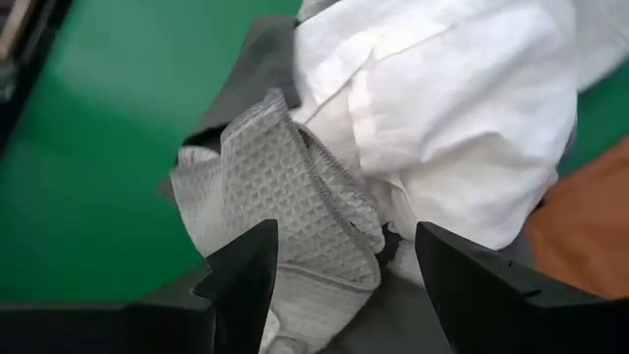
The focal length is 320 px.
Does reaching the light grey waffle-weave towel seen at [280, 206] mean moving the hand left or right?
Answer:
I'm going with left.
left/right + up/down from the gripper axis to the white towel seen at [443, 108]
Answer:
The in-plane displacement from the gripper axis to the white towel seen at [443, 108] amounts to 2.1 inches right and 1.3 inches up.
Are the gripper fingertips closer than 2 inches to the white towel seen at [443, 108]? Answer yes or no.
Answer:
No
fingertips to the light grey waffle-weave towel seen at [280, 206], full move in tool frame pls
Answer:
The gripper should go 1.3 inches left, 1.0 inches down and 3.0 inches forward.
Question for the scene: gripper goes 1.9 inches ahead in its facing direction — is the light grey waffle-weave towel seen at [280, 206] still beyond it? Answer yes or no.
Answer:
Yes
